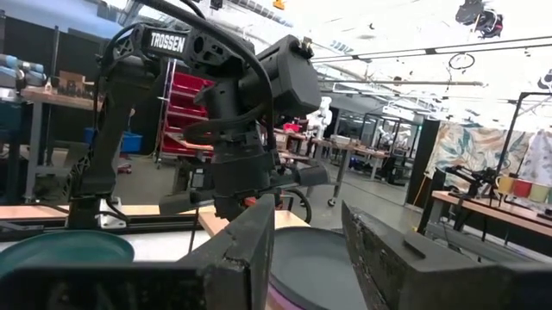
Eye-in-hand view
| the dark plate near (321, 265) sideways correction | 4.3cm to the right |
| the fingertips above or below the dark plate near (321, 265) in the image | above |
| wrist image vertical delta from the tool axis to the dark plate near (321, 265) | 19.3cm down |
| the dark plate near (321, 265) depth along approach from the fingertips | 17.8cm |
